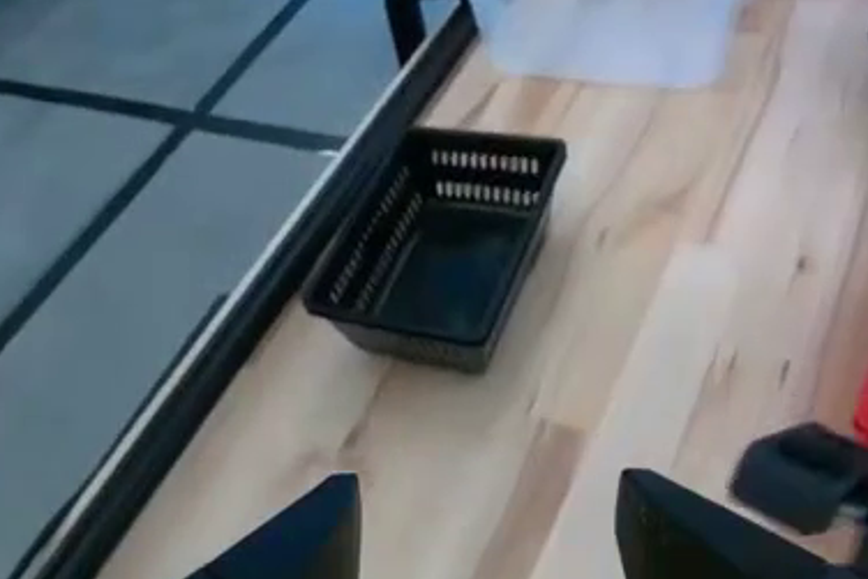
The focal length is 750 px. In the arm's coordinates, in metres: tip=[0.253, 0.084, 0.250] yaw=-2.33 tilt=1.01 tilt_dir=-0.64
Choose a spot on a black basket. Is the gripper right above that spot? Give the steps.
Black basket: at (423, 268)
Going straight down, the gripper lands: below the image
Gap right in the image ≈ -0.056 m
Gap up in the image ≈ 0.308 m
Image right, in the arm's axes = (cos(yaw), sin(yaw)) = (cos(-2.33), sin(-2.33)) = (-0.688, -0.725)
Image up, in the arm's axes = (-sin(yaw), cos(yaw)) = (0.725, -0.688)
Move = gap right × image right + gap up × image up = -0.056 × (-0.688, -0.725) + 0.308 × (0.725, -0.688) = (0.262, -0.171) m
Target = tip + move = (0.253, 0.084) + (0.262, -0.171) = (0.515, -0.087) m
Distance to move = √(0.262² + (-0.171)²) = 0.313 m
Lined up (within 0.02 m)? 0.313 ≥ 0.02, so no
